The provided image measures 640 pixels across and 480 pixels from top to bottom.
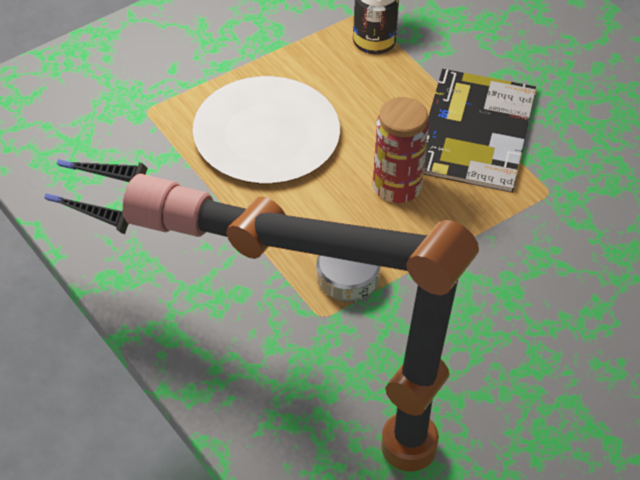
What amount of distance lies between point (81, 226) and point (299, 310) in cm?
33.0

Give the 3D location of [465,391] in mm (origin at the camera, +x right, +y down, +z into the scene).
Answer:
(183, 190, 1778)

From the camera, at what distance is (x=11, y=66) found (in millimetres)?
2133

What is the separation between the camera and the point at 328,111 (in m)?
2.065

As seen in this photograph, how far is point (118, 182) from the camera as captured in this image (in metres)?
1.989

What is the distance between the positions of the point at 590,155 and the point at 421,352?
63.1 centimetres

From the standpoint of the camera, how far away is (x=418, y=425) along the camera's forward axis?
1.647 metres

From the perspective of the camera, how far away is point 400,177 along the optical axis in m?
1.926

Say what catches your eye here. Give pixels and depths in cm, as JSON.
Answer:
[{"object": "book", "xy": [477, 129], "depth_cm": 205.5}, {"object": "plate", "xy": [266, 129], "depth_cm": 205.5}]

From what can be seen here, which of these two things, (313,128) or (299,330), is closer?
(299,330)

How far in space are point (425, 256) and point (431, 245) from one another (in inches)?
0.66

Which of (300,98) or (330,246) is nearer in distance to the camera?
(330,246)

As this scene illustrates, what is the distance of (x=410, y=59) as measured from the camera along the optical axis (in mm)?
2160

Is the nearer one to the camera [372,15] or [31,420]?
[372,15]

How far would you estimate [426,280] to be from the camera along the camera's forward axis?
142.0cm

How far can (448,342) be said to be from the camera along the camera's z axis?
1.825 meters

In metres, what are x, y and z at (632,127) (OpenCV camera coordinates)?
(0.459, -0.165, 2.078)

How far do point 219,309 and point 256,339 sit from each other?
69 mm
